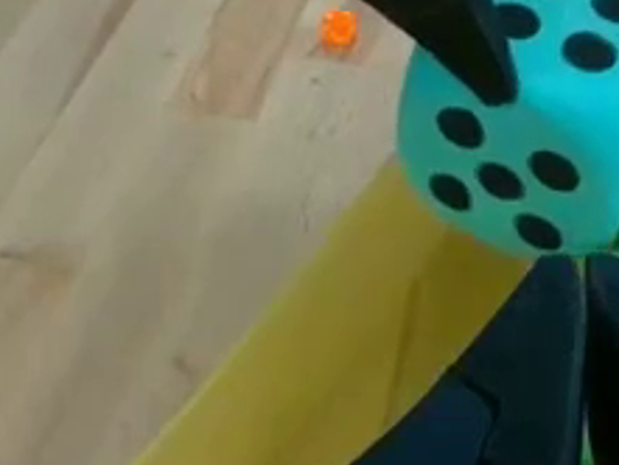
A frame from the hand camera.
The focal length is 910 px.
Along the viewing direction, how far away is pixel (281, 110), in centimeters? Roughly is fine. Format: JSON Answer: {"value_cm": 44}
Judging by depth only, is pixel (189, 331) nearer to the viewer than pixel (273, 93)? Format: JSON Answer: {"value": true}
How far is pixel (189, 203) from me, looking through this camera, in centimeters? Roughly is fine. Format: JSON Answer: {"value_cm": 41}
